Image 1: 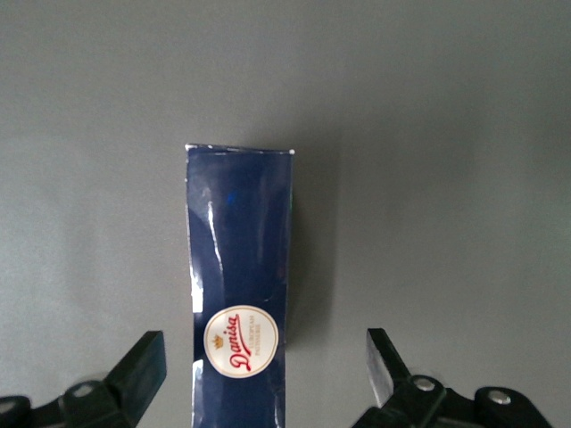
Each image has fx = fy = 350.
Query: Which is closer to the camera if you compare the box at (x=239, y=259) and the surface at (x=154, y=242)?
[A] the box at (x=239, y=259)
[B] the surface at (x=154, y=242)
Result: A
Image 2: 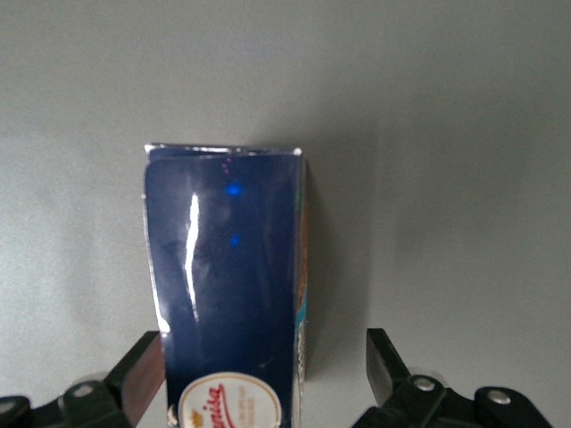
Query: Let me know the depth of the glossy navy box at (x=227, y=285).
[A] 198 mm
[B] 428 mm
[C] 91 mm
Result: C
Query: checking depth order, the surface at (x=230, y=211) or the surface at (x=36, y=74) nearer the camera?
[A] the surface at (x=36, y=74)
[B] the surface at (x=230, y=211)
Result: B
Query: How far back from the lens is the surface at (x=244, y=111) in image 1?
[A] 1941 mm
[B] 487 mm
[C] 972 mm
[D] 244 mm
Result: D
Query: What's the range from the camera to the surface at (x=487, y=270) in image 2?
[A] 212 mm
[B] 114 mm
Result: A
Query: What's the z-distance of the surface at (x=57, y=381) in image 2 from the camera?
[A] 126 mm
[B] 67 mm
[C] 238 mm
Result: C
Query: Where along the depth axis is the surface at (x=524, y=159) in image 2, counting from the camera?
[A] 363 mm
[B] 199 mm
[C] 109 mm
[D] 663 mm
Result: B
